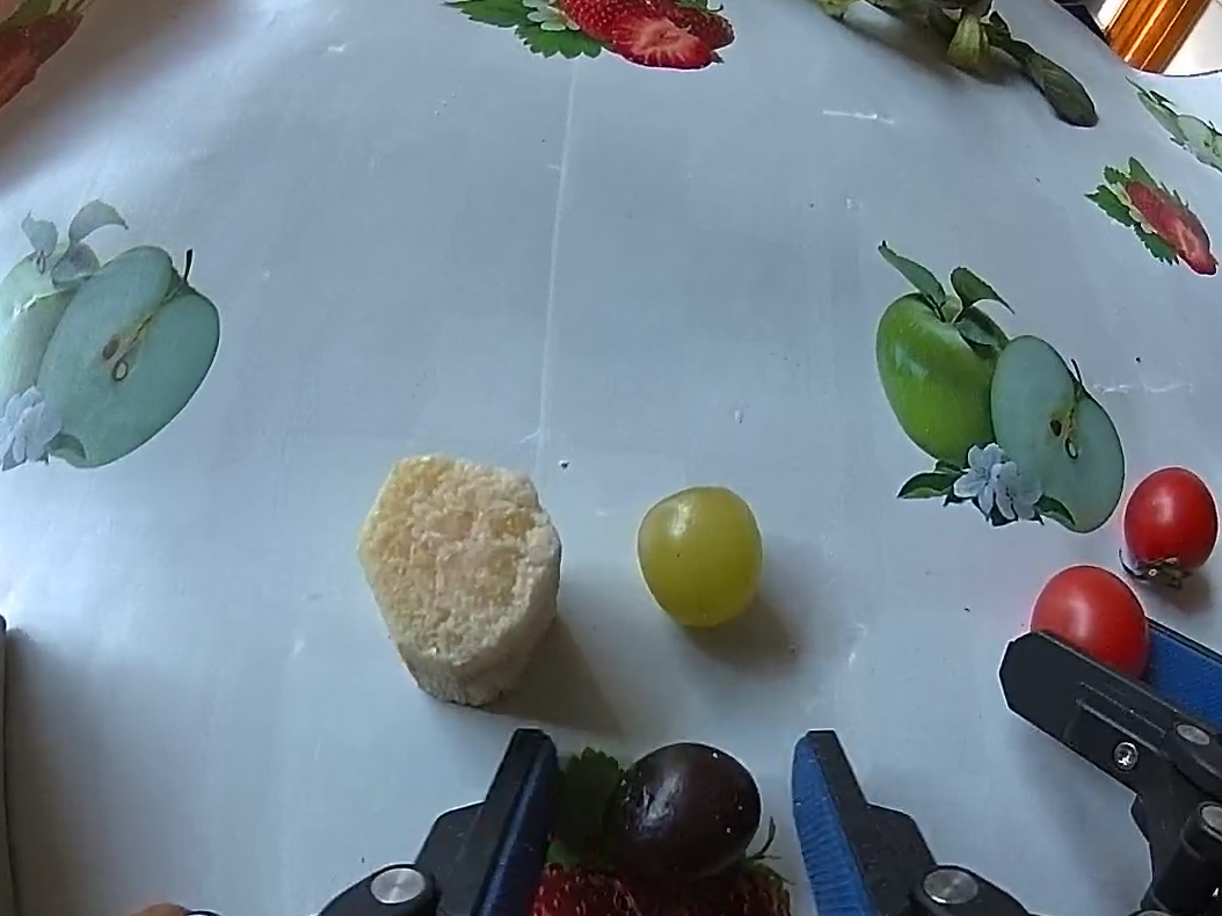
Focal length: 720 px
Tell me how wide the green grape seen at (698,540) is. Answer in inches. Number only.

0.9

